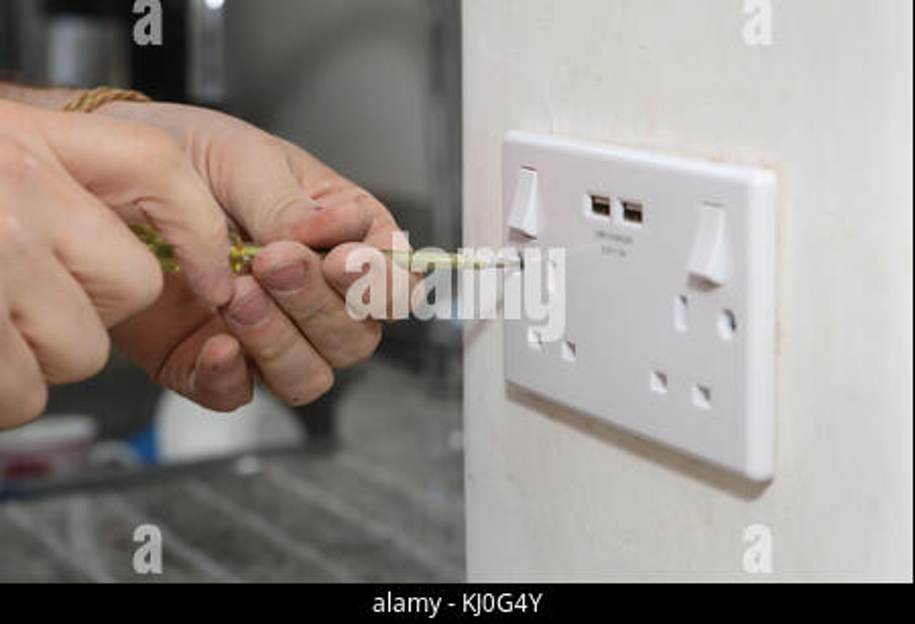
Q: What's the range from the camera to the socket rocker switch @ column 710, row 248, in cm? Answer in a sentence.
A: The depth is 54 cm.
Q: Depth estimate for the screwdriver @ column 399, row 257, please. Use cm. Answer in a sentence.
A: The camera is 65 cm from the screwdriver @ column 399, row 257.
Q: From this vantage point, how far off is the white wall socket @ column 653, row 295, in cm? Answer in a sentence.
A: The camera is 57 cm from the white wall socket @ column 653, row 295.
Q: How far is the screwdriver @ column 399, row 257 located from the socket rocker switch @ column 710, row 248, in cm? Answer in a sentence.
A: I get 14 cm.
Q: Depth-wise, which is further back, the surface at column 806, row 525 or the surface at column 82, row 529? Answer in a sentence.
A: The farther one is the surface at column 82, row 529.
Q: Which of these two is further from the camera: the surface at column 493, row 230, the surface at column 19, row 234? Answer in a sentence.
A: The surface at column 493, row 230 lies farther out.
